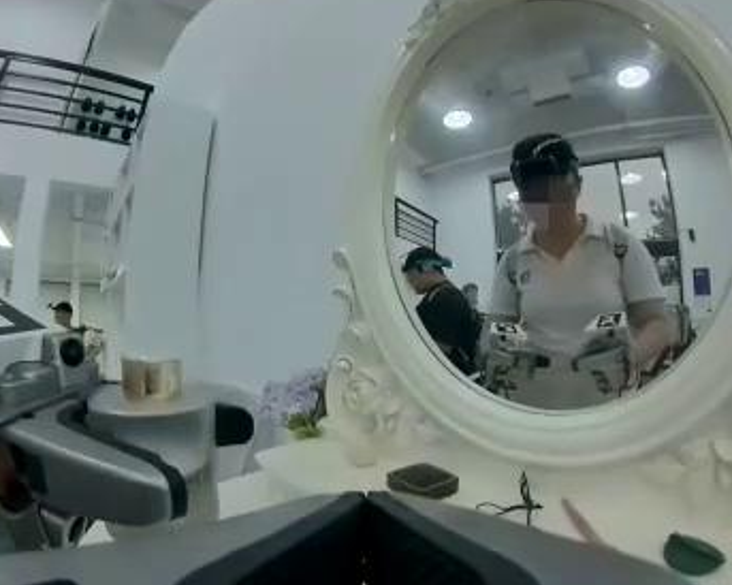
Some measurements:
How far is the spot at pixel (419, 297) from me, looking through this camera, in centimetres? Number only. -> 46.1
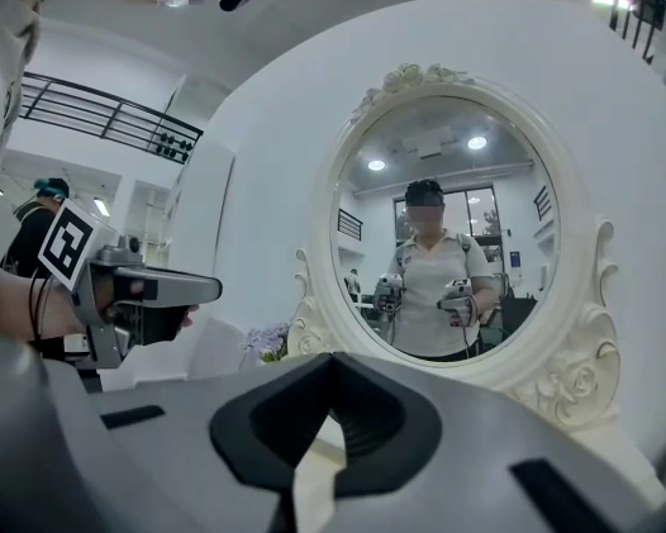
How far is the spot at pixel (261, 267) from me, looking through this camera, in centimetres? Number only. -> 65.0
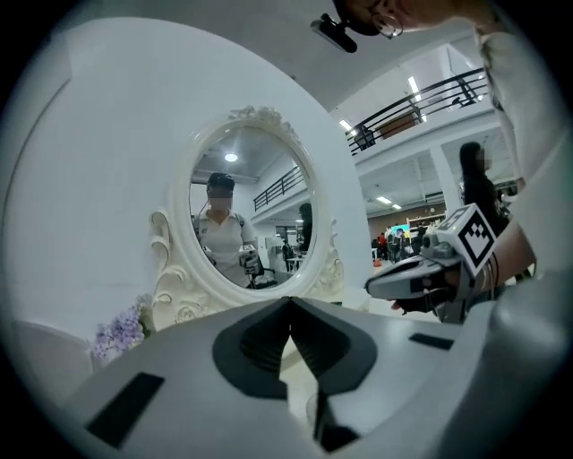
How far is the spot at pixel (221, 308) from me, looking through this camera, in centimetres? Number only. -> 27.6
